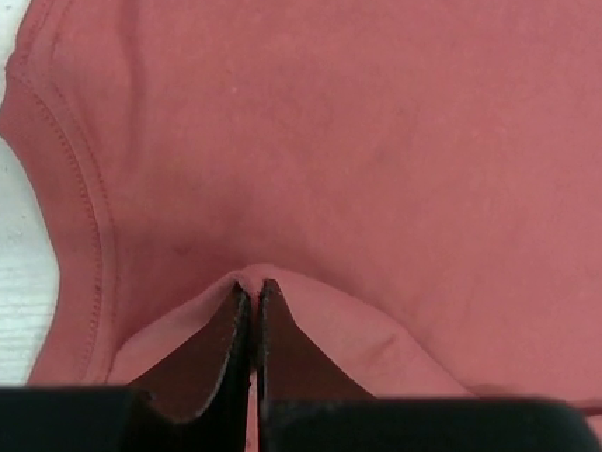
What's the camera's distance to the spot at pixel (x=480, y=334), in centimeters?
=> 28.1 centimeters
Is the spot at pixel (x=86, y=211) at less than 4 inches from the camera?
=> no
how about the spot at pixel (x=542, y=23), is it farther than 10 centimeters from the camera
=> yes
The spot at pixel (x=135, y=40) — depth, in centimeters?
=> 20.0 centimeters
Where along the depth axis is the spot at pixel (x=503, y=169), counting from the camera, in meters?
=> 0.266 meters
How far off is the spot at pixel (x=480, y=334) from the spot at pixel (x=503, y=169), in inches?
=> 3.3 inches
